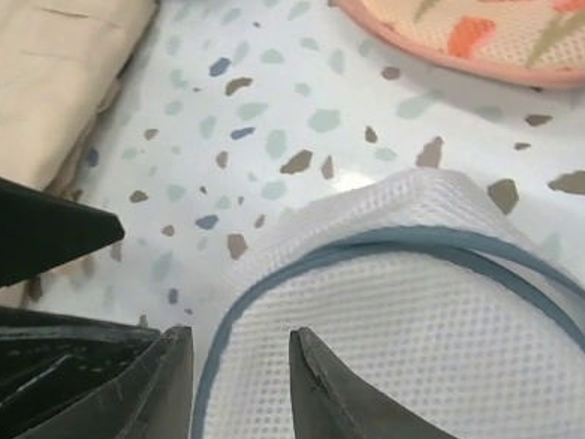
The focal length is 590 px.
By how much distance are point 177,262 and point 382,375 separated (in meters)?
0.169

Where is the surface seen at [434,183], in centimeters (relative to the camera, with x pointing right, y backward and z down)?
(5.1, -21.9, -1.3)

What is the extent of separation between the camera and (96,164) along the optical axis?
1.355 feet

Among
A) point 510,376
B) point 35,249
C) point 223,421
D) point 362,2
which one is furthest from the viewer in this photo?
point 362,2

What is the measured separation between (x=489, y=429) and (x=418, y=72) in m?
0.185

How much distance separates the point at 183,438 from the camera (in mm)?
122

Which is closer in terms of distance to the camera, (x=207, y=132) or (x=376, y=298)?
(x=376, y=298)

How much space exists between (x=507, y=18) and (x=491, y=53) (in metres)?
0.017

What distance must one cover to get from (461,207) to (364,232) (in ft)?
0.120

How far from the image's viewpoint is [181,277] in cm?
35.0

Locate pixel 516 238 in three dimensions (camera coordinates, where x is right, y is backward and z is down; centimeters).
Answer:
(7.9, -21.5, 0.7)

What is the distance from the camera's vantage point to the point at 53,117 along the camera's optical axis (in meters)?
0.386

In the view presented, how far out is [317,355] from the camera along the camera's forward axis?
0.394 feet

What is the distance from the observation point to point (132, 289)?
0.365 meters

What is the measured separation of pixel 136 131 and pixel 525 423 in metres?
0.302

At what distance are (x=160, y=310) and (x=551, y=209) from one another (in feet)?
0.714

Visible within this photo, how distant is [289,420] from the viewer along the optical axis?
0.230 meters

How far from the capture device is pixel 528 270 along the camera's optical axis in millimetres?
224

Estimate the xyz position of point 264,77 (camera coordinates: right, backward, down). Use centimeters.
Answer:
(-1.8, -36.5, -8.5)

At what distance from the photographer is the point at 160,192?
37.7 centimetres

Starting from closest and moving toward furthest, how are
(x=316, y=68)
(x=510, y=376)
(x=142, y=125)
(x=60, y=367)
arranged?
(x=60, y=367) → (x=510, y=376) → (x=316, y=68) → (x=142, y=125)

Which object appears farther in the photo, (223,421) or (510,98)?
(510,98)
